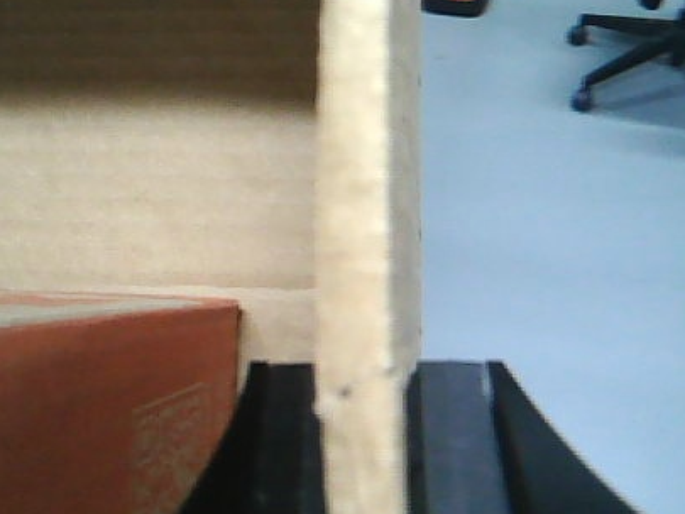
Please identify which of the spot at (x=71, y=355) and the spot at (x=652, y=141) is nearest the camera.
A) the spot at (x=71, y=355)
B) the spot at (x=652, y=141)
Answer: A
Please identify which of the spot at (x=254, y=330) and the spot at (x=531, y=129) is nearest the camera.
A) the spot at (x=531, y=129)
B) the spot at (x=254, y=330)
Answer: B
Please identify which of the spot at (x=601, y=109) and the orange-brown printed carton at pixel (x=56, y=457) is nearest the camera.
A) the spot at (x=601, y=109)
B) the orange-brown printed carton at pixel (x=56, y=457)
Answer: B
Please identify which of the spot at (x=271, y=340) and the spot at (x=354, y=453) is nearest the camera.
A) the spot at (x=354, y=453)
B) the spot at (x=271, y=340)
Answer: A
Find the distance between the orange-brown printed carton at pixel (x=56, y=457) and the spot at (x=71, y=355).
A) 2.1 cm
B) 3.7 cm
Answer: A
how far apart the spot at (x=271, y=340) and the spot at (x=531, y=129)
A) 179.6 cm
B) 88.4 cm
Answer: A
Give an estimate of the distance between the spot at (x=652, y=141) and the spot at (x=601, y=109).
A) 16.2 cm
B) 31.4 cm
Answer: A
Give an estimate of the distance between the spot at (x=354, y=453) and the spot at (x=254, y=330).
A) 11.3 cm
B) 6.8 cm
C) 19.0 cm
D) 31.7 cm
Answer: C
